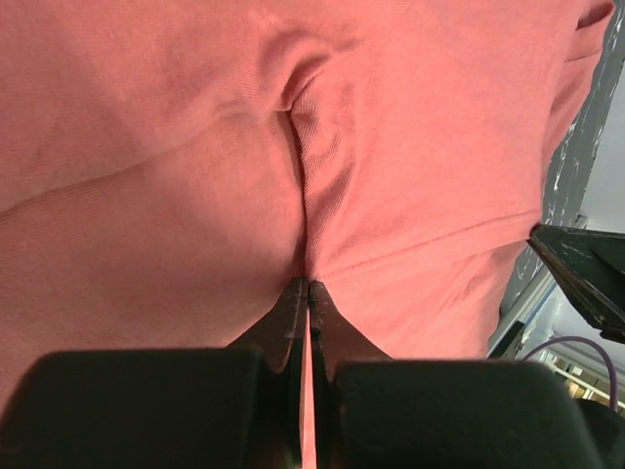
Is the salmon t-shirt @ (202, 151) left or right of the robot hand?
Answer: Left.
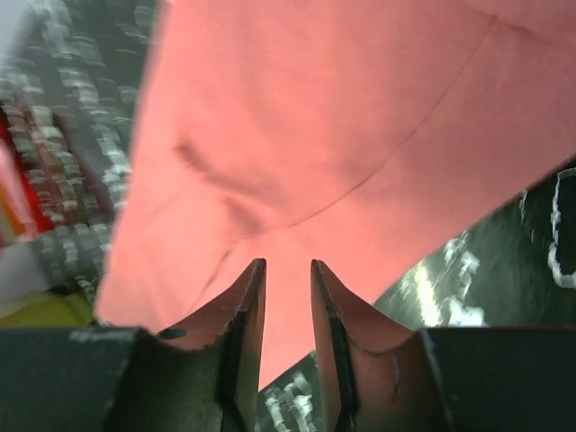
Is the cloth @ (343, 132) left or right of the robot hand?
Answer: Right.
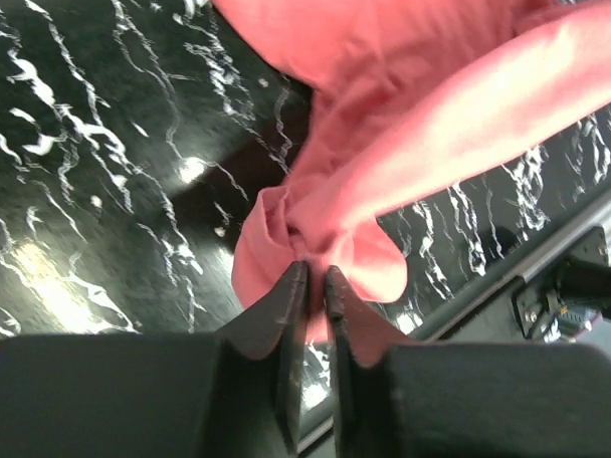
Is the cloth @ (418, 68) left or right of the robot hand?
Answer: Right.
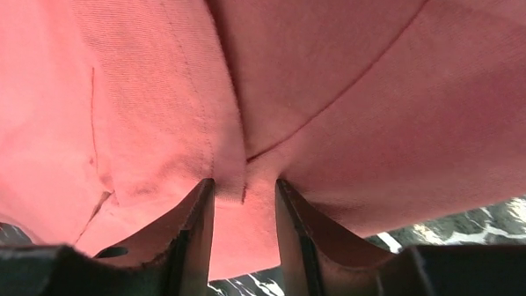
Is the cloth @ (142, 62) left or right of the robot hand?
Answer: Left.
